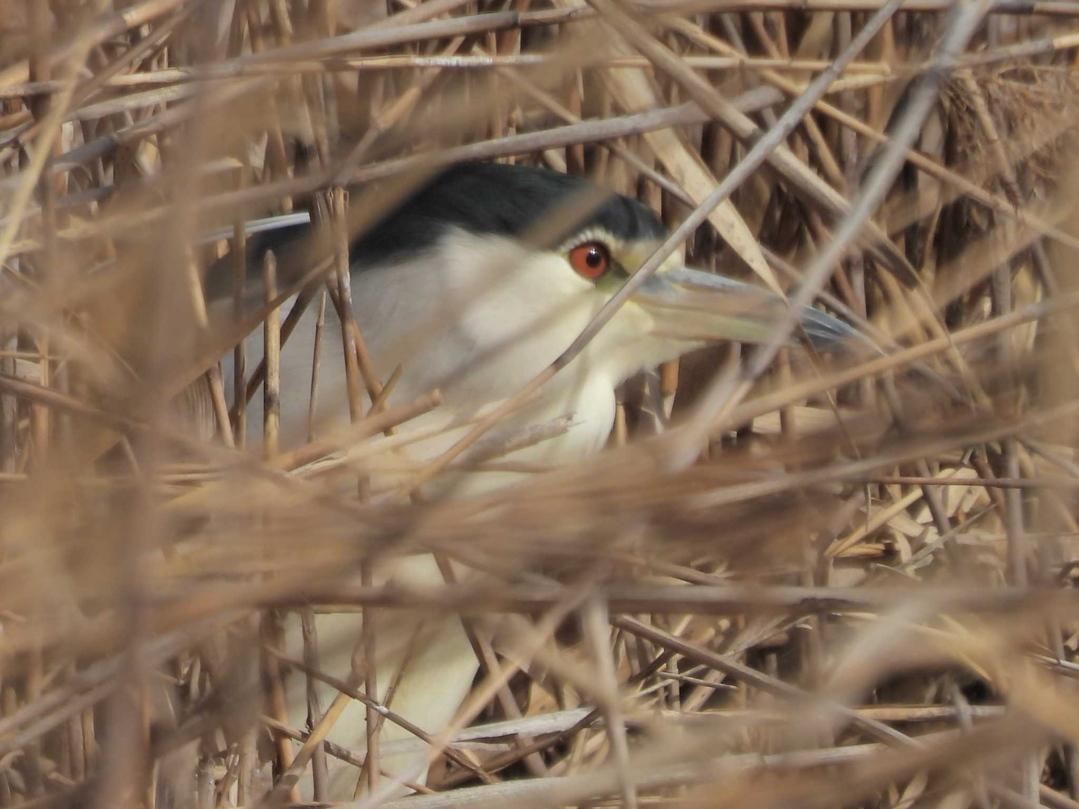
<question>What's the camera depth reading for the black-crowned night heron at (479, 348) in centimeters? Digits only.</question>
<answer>61.2</answer>
